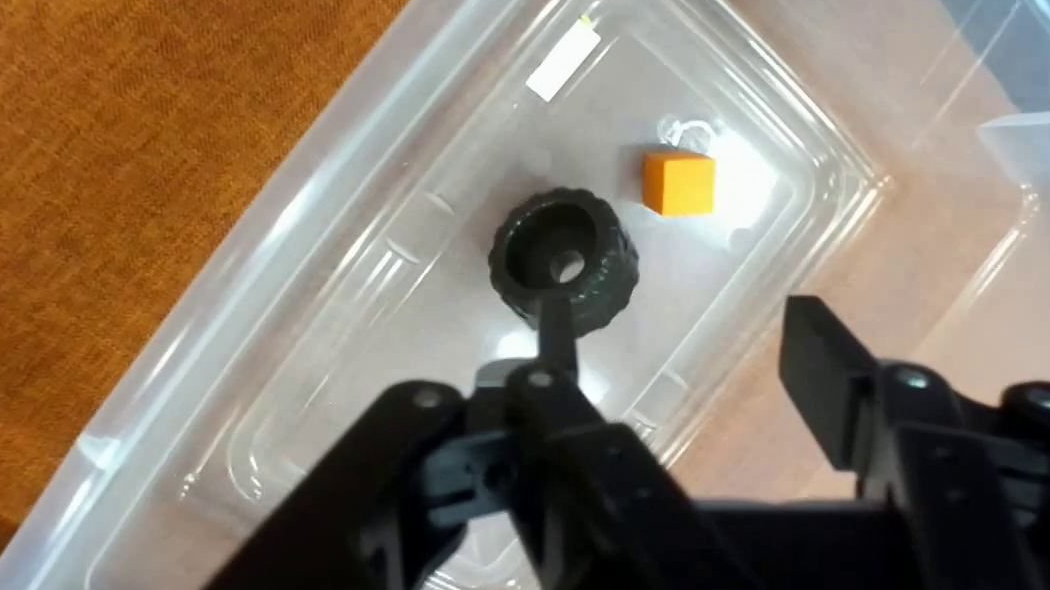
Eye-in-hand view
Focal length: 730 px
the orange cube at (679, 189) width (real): 1.3 in
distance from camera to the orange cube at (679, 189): 12.8 in
